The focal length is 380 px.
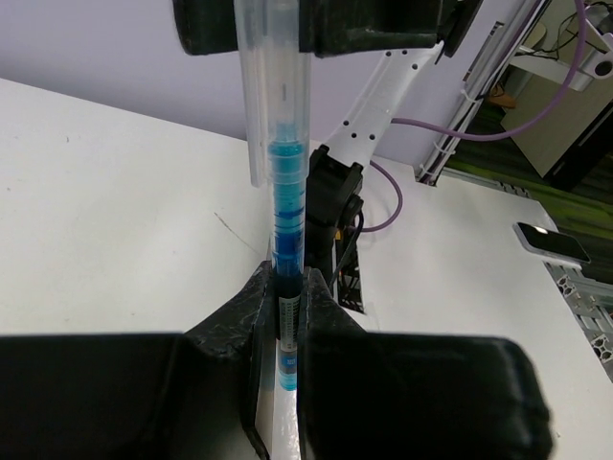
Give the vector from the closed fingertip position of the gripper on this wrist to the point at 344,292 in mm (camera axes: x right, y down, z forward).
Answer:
(58, 65, 367)

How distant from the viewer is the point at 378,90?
0.443m

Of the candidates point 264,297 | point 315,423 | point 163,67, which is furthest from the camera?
point 163,67

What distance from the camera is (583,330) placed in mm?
597

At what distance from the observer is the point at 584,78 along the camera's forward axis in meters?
0.642

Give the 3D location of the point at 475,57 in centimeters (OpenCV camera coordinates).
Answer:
(29.2, -30.3, 64.5)

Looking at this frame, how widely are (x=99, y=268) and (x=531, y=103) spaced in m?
3.767

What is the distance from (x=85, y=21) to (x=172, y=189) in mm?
326

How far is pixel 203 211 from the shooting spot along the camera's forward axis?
0.547 m

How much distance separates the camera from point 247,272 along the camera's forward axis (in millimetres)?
490

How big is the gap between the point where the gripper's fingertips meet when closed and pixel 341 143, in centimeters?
32.2

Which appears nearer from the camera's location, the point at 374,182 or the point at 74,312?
the point at 74,312

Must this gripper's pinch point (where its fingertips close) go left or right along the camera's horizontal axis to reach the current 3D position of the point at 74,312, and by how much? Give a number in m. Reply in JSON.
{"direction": "left", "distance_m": 0.237}

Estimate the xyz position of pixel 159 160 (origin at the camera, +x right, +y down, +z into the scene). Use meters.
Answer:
(-0.235, -0.117, 0.600)

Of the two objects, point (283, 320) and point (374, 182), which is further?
point (374, 182)

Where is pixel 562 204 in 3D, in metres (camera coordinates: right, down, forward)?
(1.961, -0.221, 2.850)

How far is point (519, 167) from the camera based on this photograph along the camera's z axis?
311.8 centimetres

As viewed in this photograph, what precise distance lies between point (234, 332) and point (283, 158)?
0.135 feet

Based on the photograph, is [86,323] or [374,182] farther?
[374,182]

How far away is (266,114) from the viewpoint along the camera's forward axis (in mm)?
82

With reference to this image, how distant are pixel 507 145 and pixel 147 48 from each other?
11.427 ft

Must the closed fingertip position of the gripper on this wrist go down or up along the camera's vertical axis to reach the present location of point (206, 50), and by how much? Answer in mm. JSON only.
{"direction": "up", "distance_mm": 53}

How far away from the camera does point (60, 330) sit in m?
0.374

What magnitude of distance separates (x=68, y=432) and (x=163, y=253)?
0.474m

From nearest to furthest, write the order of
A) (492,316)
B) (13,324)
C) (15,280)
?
(13,324)
(15,280)
(492,316)

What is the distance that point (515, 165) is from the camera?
3124mm

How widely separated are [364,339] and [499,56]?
727mm
